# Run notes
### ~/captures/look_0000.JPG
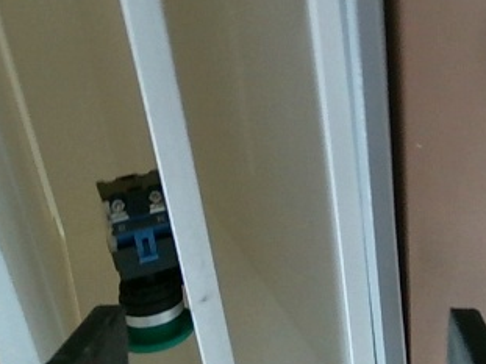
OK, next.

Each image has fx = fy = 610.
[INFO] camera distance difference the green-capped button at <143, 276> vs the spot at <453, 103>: 2.5 in.
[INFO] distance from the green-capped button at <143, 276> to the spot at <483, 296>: 5.5 in.
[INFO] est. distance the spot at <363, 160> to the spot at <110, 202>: 4.1 in.
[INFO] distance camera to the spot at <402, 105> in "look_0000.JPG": 9.2 in.
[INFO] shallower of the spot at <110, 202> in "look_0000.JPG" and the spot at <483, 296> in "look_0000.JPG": The spot at <483, 296> in "look_0000.JPG".
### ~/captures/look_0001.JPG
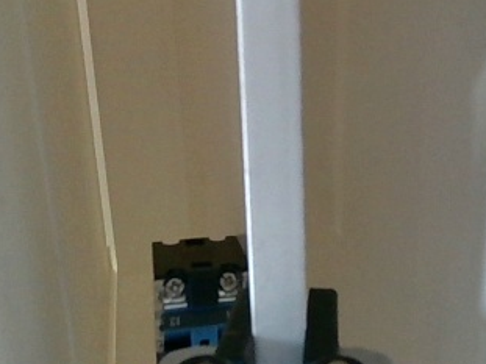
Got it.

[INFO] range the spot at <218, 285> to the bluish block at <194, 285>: 0.3 in.
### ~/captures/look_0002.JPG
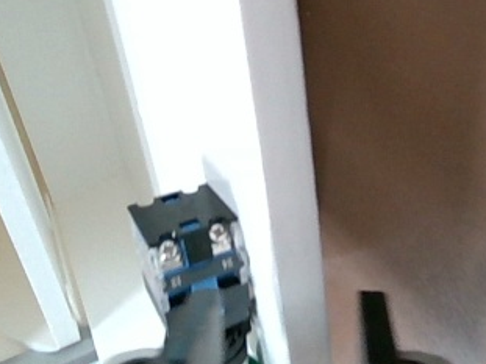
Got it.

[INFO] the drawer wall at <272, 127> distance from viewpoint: 5.3 in.
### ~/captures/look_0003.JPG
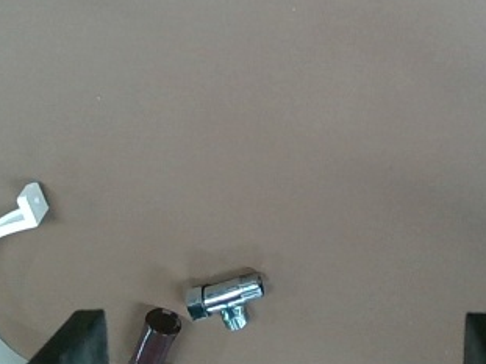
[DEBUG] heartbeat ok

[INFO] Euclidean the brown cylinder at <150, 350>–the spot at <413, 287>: 8.3 in.
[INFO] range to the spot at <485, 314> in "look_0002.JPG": 9.1 in.
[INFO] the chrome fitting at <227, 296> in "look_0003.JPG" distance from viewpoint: 18.9 in.
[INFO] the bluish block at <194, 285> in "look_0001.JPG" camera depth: 7.2 in.
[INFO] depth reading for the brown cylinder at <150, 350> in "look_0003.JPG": 19.5 in.
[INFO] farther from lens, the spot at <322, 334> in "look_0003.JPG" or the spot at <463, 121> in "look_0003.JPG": The spot at <322, 334> in "look_0003.JPG".
